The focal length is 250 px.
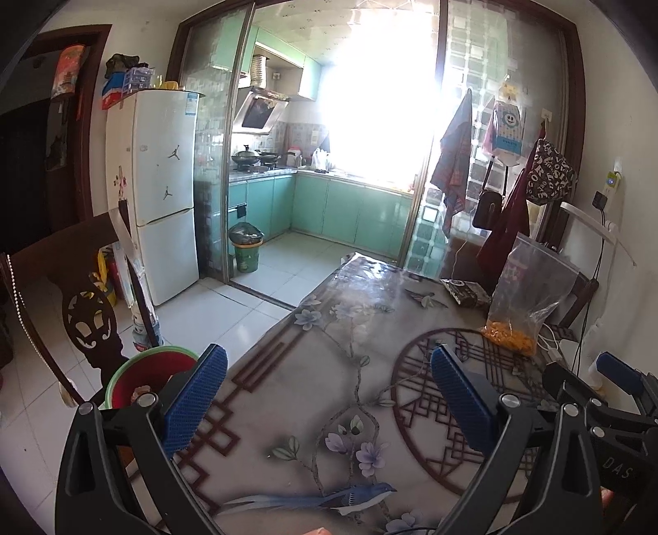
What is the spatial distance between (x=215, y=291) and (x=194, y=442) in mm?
1698

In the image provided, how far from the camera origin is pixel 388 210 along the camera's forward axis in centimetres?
256.9

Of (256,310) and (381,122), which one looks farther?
(381,122)

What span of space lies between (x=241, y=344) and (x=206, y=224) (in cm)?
100.1

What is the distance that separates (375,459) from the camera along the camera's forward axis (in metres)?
0.271

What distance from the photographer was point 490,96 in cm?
76.6

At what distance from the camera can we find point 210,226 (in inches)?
69.94

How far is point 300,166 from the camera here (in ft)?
9.854

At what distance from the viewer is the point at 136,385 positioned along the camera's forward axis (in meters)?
0.409

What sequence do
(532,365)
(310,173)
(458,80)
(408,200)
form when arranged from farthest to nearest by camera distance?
(310,173)
(408,200)
(458,80)
(532,365)

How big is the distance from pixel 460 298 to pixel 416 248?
26.24 inches

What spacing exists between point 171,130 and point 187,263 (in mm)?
982

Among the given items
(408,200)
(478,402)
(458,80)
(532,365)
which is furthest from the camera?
(408,200)

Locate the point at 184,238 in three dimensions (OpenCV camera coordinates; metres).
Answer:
(-1.046, -0.281, 1.589)

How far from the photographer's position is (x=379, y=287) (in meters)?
0.678

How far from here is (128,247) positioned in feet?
1.663

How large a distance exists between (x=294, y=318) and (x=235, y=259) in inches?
67.67

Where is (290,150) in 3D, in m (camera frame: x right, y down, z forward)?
(-0.523, -1.680, 3.031)

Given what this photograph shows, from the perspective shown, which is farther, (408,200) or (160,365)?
(408,200)

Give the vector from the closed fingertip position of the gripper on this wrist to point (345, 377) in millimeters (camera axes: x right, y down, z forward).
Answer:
(27, 133, 268)

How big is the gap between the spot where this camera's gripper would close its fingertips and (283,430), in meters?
0.250

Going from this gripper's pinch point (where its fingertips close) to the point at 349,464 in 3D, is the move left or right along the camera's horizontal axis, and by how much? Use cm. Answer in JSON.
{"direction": "right", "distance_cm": 2.6}

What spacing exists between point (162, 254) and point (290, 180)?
1.738 meters

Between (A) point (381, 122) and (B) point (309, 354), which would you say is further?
(A) point (381, 122)

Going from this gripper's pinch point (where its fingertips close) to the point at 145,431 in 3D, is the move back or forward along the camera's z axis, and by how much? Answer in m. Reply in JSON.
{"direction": "back", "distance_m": 0.083}

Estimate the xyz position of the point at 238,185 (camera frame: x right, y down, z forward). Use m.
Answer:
(-0.790, -0.794, 1.989)

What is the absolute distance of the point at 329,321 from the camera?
0.524m
